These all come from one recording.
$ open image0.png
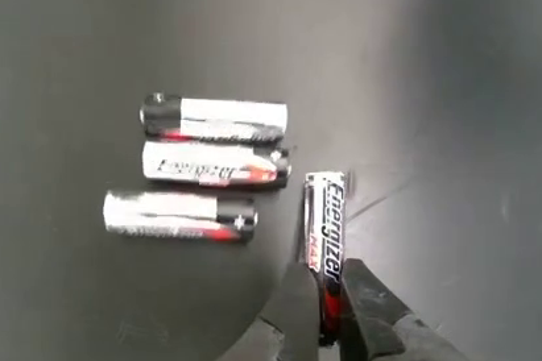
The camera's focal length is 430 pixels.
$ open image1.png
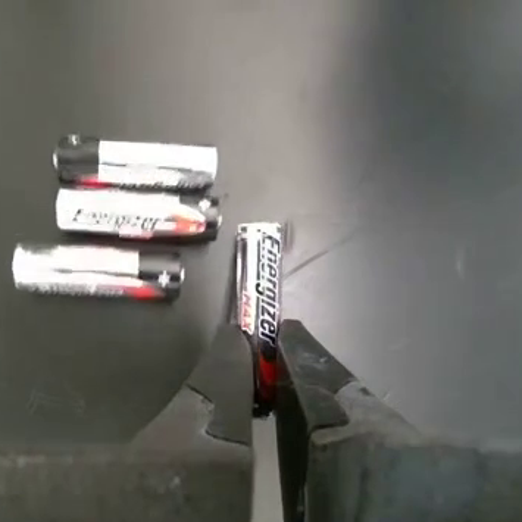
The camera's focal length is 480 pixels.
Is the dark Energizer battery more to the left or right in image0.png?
Left
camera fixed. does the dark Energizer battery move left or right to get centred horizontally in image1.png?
Right
